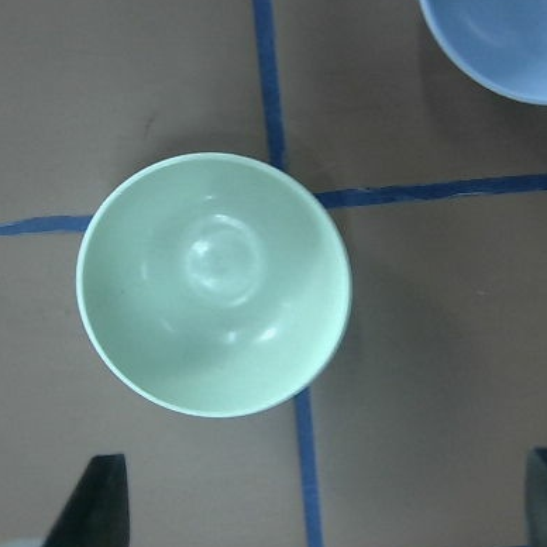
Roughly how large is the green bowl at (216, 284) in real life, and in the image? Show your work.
Actual span ~ 13.5 cm
Edge pixels: (76, 284), (350, 284)
Span in pixels = 350 - 76 = 274 px
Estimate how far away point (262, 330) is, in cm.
37.1
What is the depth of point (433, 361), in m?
0.395
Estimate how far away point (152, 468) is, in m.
0.401
